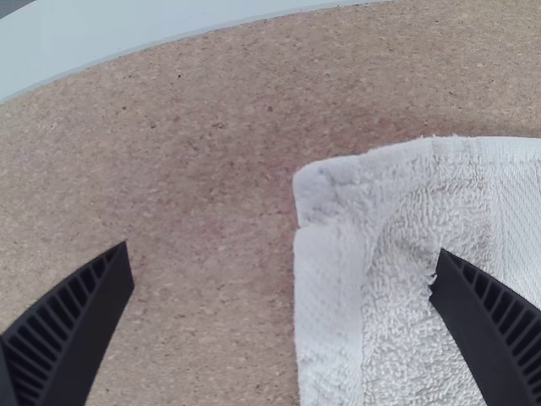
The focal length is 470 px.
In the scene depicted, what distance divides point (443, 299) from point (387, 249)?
21 millimetres

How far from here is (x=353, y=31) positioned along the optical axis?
136 mm

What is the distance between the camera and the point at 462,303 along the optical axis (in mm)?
108

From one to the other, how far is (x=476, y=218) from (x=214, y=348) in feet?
0.273

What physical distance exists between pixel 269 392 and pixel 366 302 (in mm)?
37

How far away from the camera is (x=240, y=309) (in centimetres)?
12.4

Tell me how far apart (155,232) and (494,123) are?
0.108 m

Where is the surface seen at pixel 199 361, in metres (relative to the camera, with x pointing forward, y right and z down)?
(0.122, -0.026, 0.042)

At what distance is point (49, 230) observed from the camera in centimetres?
12.8

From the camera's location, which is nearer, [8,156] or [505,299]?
[505,299]

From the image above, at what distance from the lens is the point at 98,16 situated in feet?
0.457

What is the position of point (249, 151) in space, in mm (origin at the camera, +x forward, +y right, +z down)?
(130, -12, -17)

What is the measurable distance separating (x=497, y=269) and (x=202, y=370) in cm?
9.0

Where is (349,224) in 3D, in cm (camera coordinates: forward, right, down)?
(12.6, 1.6, 0.4)

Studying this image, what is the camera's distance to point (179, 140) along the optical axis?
13.1 centimetres

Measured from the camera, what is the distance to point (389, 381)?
0.395ft

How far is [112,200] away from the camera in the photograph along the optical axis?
12.9 centimetres

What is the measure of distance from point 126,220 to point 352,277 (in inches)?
2.60

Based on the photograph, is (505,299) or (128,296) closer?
(505,299)

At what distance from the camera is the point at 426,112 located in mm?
132
